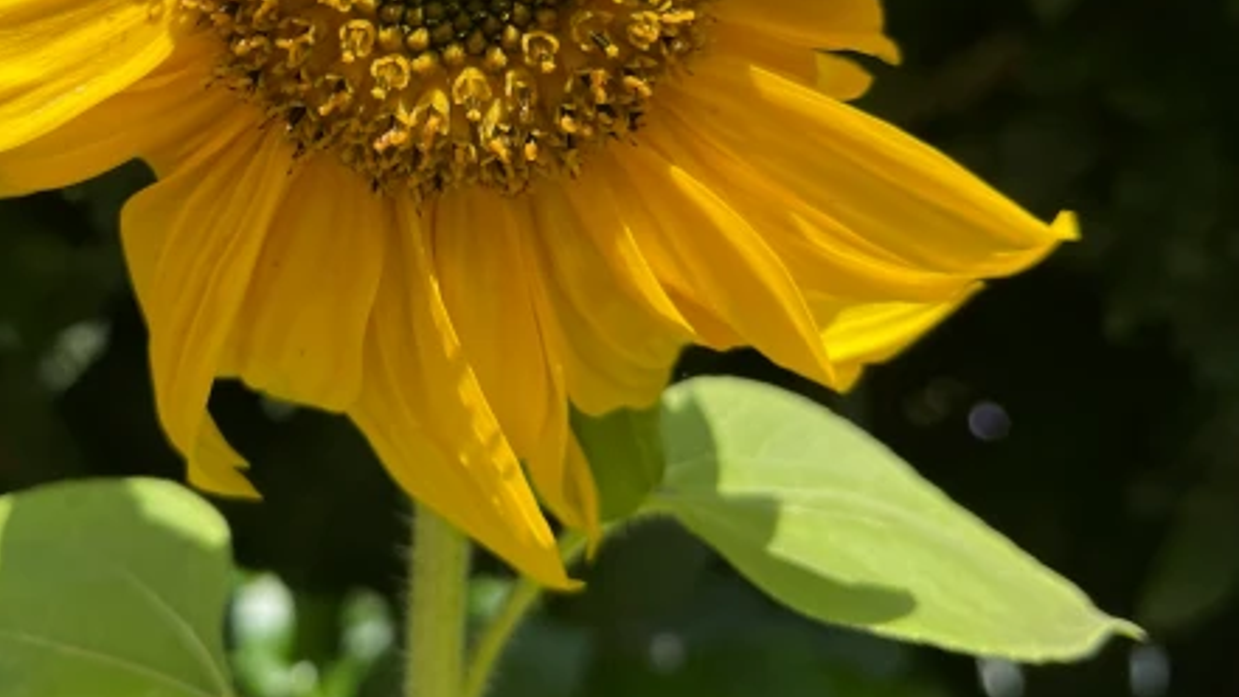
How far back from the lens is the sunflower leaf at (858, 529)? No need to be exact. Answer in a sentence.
The distance from the camera to the sunflower leaf at (858, 529) is 344 millimeters.
